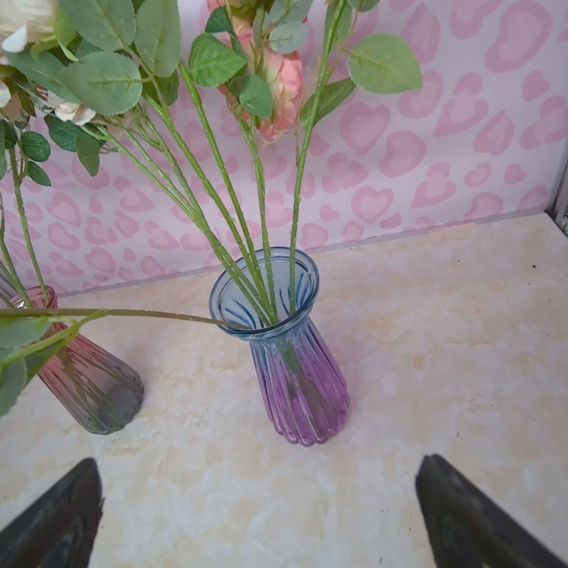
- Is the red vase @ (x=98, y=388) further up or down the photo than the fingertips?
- up
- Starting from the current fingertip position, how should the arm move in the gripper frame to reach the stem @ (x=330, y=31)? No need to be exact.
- right 55 mm / up 137 mm / forward 221 mm
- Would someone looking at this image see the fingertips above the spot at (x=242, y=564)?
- yes
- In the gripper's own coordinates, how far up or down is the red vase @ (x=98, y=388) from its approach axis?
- down 233 mm
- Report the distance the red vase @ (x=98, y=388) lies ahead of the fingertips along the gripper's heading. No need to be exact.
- 290 mm
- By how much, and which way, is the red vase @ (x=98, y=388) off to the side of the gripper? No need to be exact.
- left 220 mm
